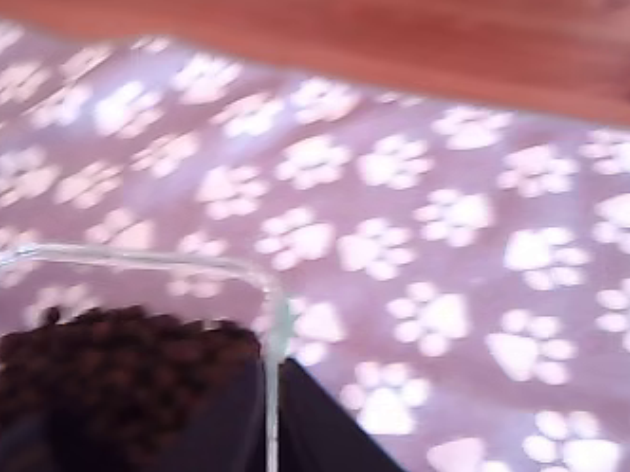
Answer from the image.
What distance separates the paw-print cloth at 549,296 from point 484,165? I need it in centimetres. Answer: approximately 7.6 cm
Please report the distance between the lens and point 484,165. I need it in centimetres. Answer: approximately 41.1 cm
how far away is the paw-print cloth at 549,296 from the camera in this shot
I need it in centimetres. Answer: approximately 36.4 cm
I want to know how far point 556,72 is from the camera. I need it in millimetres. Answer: approximately 450 mm
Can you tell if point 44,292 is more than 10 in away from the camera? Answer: yes
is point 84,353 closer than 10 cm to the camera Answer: no
